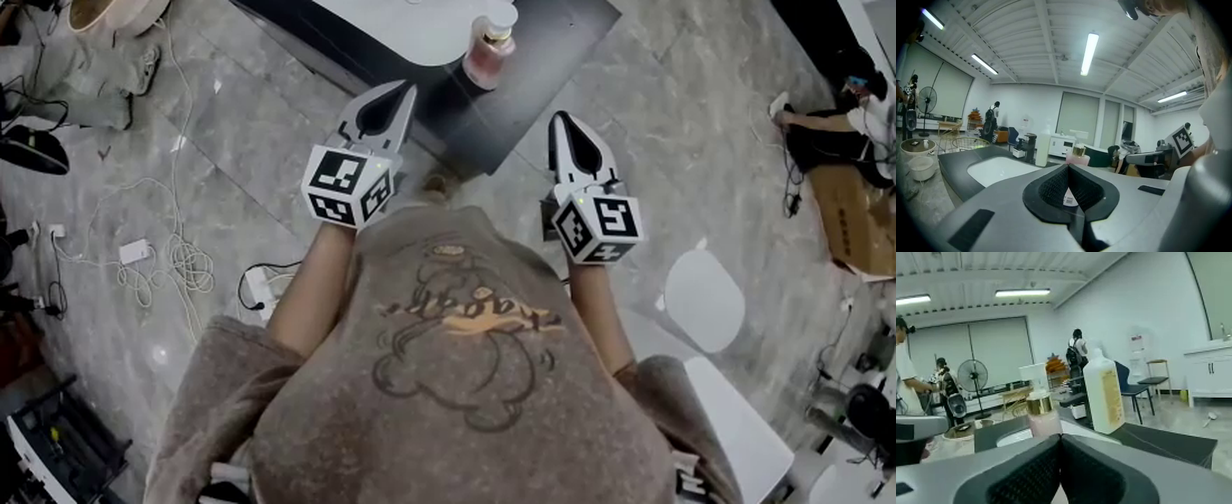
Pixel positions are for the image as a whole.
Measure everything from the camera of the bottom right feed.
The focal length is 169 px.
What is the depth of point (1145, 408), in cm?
241.6
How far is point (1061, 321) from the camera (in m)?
5.51
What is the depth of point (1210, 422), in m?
1.45
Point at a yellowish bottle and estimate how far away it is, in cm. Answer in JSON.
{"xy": [1103, 393], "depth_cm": 49.1}
